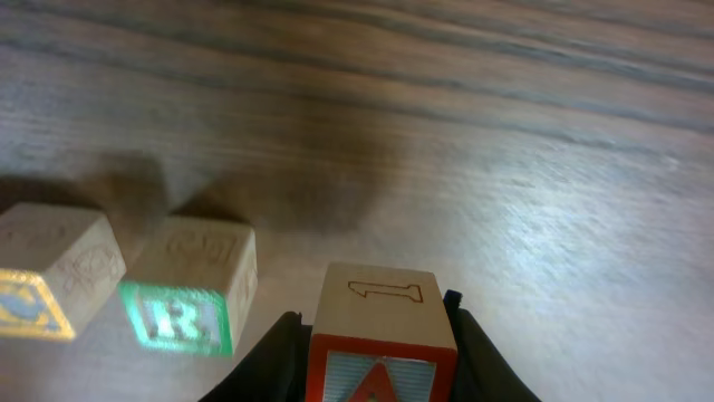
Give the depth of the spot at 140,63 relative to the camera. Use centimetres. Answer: about 9.3 cm
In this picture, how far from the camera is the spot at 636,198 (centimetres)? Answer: about 11.0 cm
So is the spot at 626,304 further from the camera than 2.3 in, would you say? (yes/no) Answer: yes
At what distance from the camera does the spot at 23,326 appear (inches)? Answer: about 4.3 in
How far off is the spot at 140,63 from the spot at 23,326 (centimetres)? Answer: about 8.9 cm
